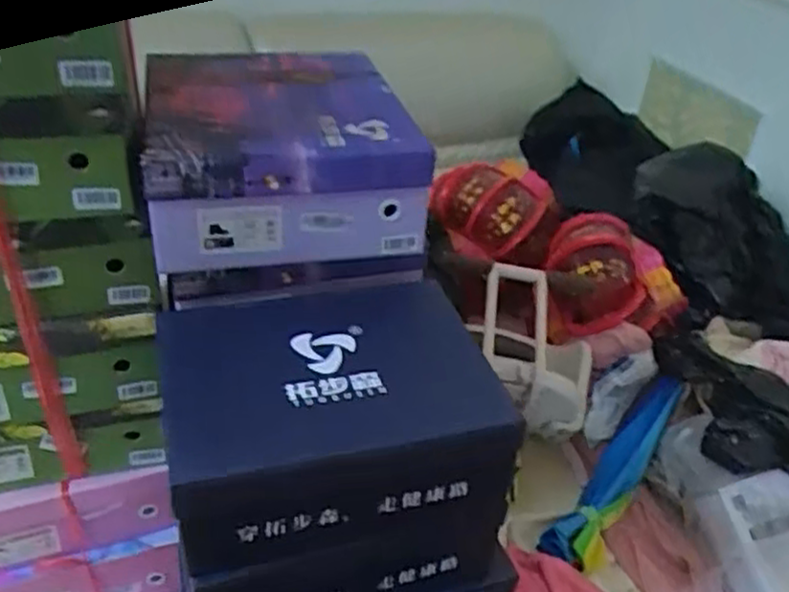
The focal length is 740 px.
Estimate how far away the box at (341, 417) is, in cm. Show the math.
Edge pixels: (164, 428), (525, 428)
Physical size ≈ 34.8 cm
Size in pixels = 525 − 164 = 361 px
Depth = focal length × physical size / size in pixels = 740 × 34.8 / 361 = 71.3 cm
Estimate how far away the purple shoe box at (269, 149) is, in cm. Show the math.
Edge pixels: (140, 162), (434, 162)
Physical size ≈ 33.9 cm
Size in pixels = 434 − 140 = 294 px
Depth = focal length × physical size / size in pixels = 740 × 33.9 / 294 = 85.3 cm
